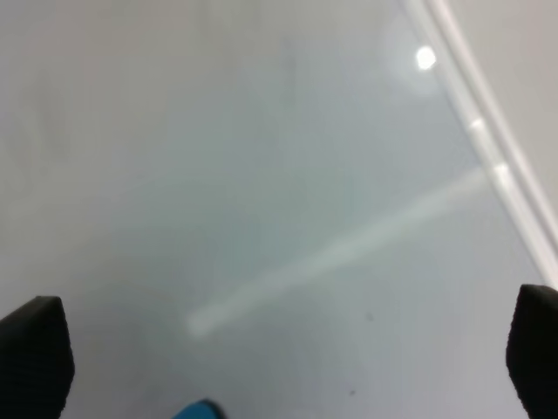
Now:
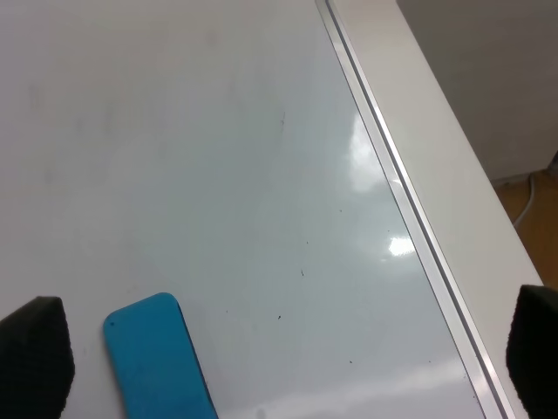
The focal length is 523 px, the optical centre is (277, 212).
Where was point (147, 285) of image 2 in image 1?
[177, 389]
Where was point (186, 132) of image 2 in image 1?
[157, 133]
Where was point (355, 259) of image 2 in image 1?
[448, 290]
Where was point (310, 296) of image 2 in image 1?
[398, 363]
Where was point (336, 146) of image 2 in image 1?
[375, 101]
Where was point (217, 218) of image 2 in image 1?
[239, 265]
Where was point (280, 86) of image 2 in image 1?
[266, 17]
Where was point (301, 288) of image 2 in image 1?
[382, 353]
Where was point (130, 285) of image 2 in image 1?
[156, 394]
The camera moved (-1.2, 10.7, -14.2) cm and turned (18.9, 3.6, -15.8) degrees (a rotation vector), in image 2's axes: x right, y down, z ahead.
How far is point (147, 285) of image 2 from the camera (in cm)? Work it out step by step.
Match in image 1: (177, 389)
Lens distortion: small
Corrected for the turn = (177, 389) rotated by (-18.9, -3.6, 15.8) degrees = (40, 568)
Parallax in y = 568 - 285 = 283 px
Pixels from centre = 568 - 212 = 356 px
Depth = (focal length · move down - pixels from centre · move ahead) / parallax = (523 · 10.7 - 356 · (-14.2)) / 283 = (5596.1 - (-5055.2)) / 283 = 10651.3 / 283 = 37.6 cm
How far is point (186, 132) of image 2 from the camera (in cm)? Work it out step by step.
Match in image 1: (157, 133)
Lens distortion: small
Corrected for the turn = (157, 133) rotated by (-18.9, -3.6, 15.8) degrees = (125, 270)
Parallax in y = 270 - 132 = 138 px
Pixels from centre = 270 - 212 = 58 px
Depth = (focal length · move down - pixels from centre · move ahead) / parallax = (523 · 10.7 - 58 · (-14.2)) / 138 = (5596.1 - (-823.6)) / 138 = 6419.7 / 138 = 46.5 cm
